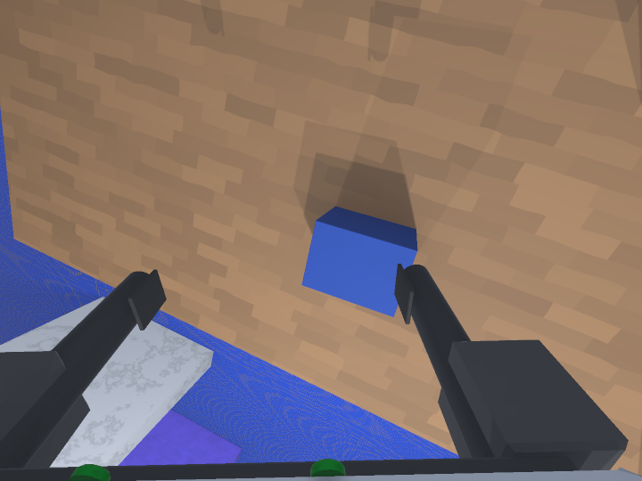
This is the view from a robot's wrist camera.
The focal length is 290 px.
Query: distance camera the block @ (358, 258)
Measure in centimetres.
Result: It's 20.1 cm away.
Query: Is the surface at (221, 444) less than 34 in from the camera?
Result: no
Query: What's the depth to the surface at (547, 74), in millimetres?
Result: It's about 190 mm away.
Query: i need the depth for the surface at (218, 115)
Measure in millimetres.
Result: 262 mm, roughly.
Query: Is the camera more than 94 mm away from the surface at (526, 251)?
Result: yes
